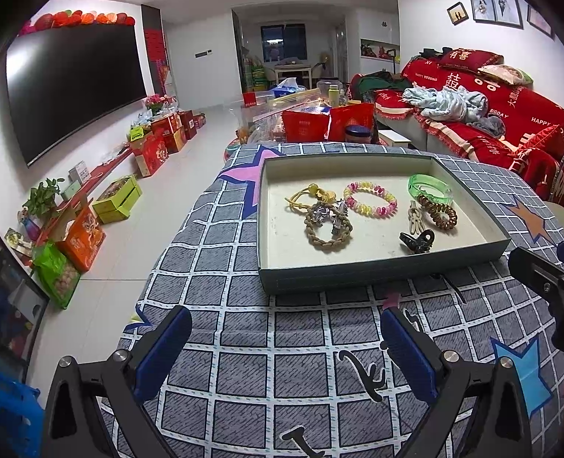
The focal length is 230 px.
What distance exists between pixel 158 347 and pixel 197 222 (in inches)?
8.82

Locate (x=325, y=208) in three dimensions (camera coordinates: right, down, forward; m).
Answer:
(0.050, -0.024, 0.257)

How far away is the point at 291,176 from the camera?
335 mm

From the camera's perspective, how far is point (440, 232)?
0.23 meters

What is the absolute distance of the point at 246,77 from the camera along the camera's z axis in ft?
13.76

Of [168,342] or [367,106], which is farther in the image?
[367,106]

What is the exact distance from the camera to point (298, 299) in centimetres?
18.7

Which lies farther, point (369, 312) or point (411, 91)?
point (411, 91)

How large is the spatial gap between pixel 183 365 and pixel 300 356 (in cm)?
9.3

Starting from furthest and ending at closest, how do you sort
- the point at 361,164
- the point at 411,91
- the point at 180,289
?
the point at 411,91
the point at 361,164
the point at 180,289

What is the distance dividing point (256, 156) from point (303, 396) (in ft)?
1.29

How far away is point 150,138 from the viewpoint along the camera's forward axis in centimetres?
180.3

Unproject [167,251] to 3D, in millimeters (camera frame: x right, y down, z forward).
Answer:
(-134, 24, 241)

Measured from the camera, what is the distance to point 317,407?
11.6cm

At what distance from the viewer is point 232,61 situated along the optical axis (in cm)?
355.7

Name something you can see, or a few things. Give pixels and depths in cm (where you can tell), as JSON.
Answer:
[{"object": "braided rope bracelet", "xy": [327, 231]}, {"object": "dark green tray", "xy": [379, 276], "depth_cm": 17.9}, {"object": "pink-yellow bead bracelet", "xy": [370, 199]}, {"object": "TV", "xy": [70, 86]}, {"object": "green bangle", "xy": [430, 189]}, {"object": "brown coil hair tie", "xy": [438, 214]}]

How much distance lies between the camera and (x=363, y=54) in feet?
10.96

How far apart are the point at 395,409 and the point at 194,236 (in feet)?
0.87
